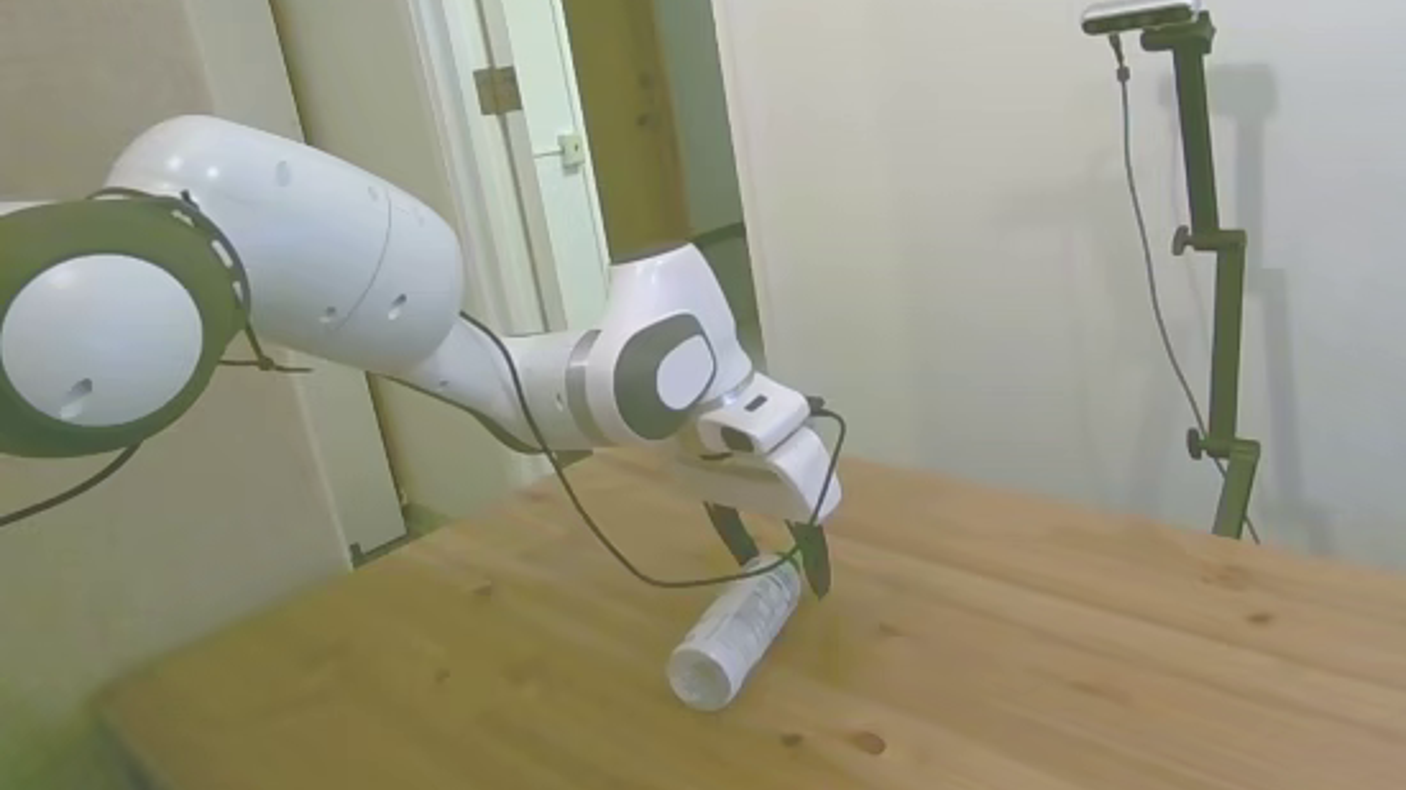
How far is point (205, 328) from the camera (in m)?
0.434
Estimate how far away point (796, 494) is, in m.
0.832
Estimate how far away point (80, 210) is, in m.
0.410
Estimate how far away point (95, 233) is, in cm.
40.2
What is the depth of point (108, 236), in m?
0.405
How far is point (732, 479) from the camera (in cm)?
88.7
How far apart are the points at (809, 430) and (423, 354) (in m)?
0.340
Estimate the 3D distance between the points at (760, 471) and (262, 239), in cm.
45.5
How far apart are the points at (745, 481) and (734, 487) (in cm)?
2.0
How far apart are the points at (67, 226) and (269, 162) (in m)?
0.122
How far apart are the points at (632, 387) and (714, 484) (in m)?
0.213
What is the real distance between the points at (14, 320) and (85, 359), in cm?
2.6
